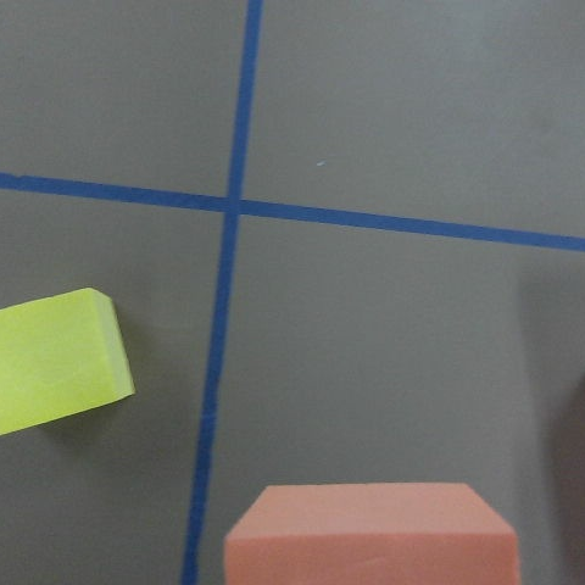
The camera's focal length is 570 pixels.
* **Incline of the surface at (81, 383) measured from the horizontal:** 3°
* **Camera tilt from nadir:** 11°
